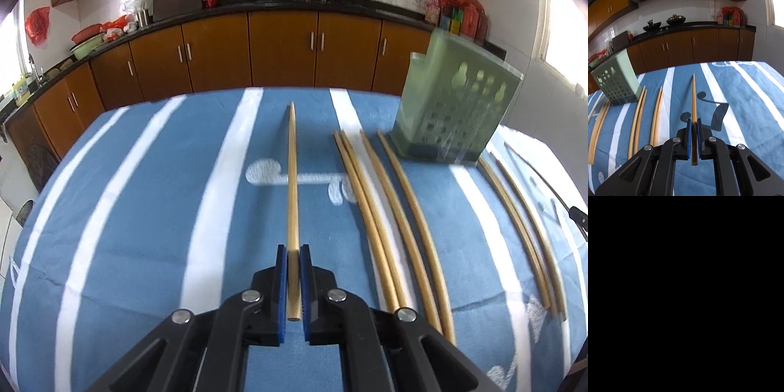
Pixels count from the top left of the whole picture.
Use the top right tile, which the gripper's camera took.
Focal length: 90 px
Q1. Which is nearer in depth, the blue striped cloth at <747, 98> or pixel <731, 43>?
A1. The blue striped cloth at <747, 98>.

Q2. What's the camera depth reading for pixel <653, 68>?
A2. 136.7 centimetres.

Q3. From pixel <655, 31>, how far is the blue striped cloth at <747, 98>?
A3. 158.2 centimetres.

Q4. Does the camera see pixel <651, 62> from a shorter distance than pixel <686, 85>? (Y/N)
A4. N.

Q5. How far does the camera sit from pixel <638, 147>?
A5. 14.7 centimetres.

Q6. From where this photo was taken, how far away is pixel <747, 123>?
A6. 15.0 centimetres.

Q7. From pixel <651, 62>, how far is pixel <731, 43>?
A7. 129.3 centimetres.

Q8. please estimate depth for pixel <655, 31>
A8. 116.1 centimetres.

